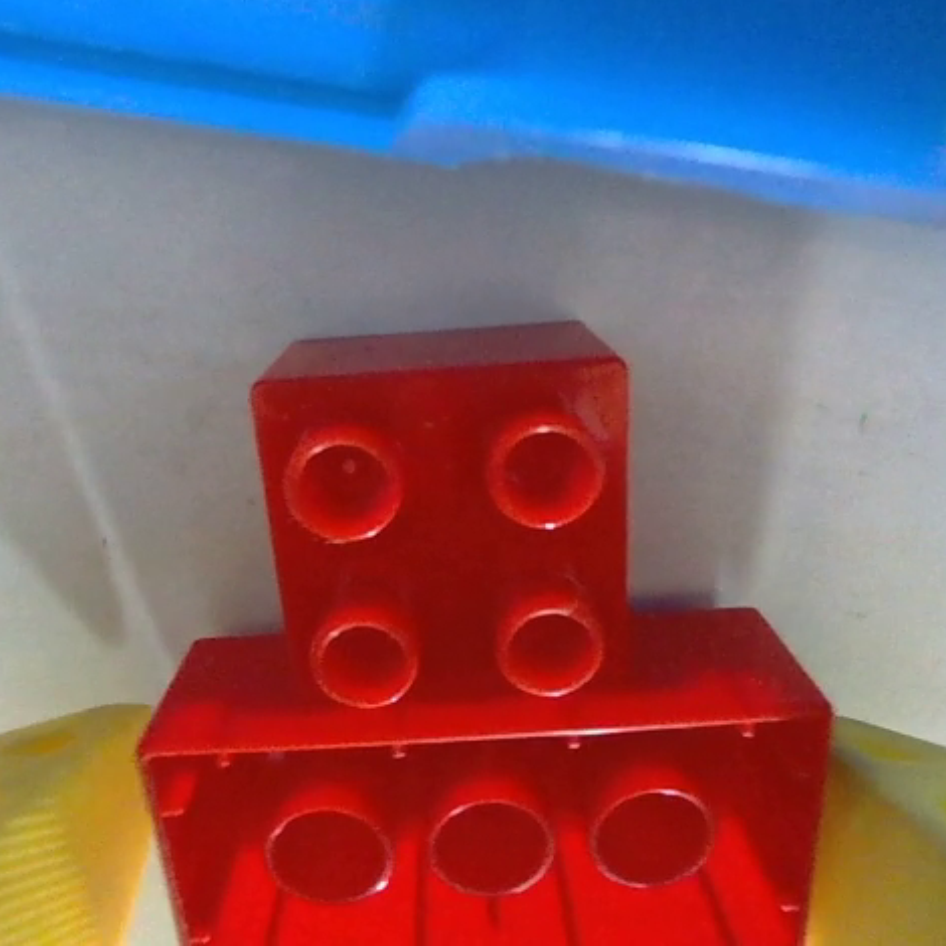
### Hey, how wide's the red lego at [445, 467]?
3.1 centimetres

